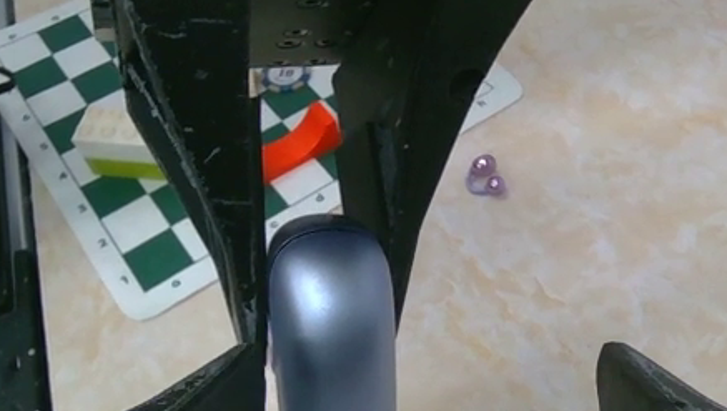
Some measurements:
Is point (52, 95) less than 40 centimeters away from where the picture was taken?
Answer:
No.
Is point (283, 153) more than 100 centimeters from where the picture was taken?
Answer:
No.
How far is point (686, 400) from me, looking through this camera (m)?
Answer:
That's 0.103 meters.
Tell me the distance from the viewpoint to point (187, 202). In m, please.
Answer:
That's 0.190 meters.
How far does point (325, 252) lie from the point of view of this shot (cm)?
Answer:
Its depth is about 15.5 centimeters.
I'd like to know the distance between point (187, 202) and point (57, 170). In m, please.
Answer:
Estimated: 0.408 meters.
